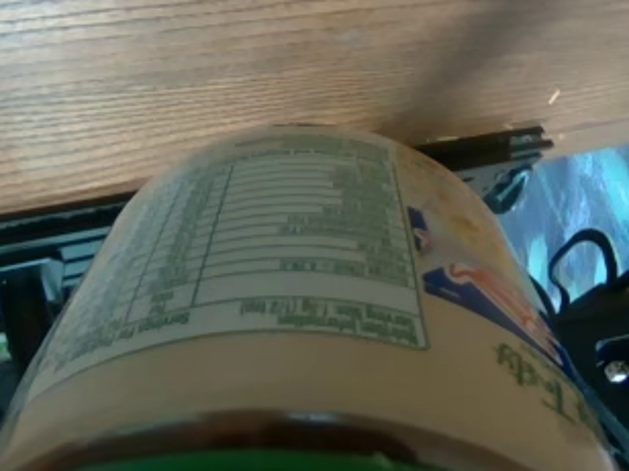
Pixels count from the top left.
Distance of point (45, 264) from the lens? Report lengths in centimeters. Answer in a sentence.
Measured from the camera, point (45, 264) is 33.6 cm away.
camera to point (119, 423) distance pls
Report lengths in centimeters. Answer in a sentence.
The z-distance from the camera to point (119, 423) is 6.5 cm.
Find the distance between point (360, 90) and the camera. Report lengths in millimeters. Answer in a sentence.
The distance from the camera to point (360, 90) is 373 mm.
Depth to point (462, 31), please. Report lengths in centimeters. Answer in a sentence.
Seen from the camera, point (462, 31) lies at a depth of 36.5 cm.
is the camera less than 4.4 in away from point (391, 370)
yes
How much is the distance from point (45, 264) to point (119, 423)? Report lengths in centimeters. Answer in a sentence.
In the real scene, point (45, 264) and point (119, 423) are separated by 29.6 cm, point to point.
